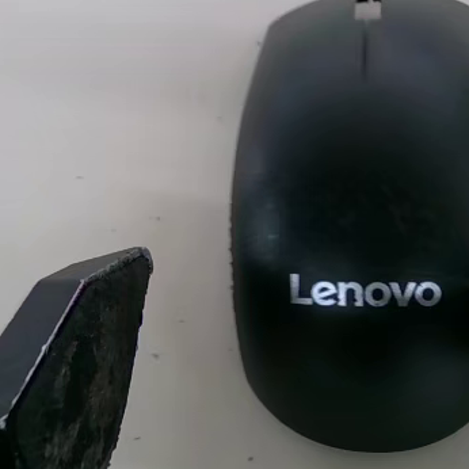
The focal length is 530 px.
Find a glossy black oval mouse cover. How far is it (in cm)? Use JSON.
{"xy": [370, 202], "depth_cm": 9.8}
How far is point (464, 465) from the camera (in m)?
0.096
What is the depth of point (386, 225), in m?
0.096
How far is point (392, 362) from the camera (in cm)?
9.3
